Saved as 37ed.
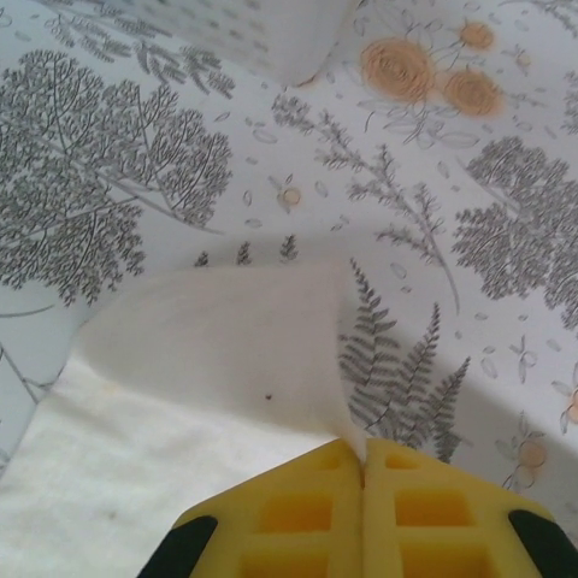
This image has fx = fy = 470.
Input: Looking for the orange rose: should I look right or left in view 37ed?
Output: right
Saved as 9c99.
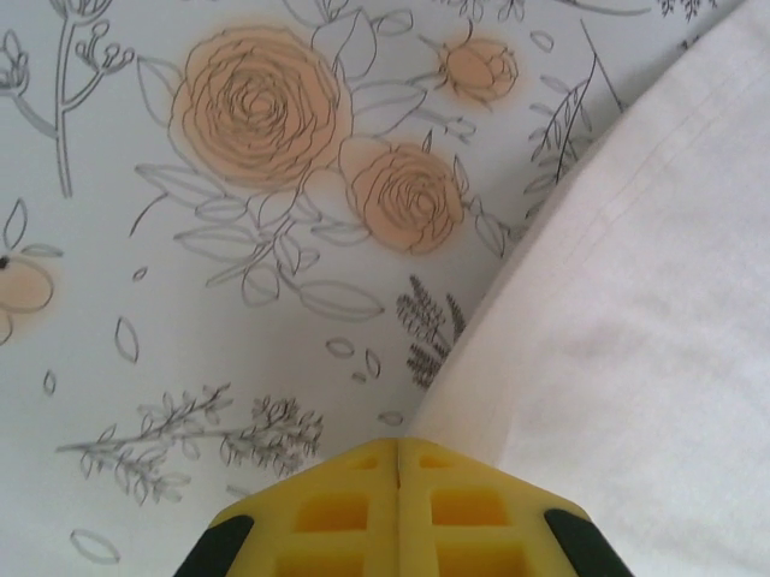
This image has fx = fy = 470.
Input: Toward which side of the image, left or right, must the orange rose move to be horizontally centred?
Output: right
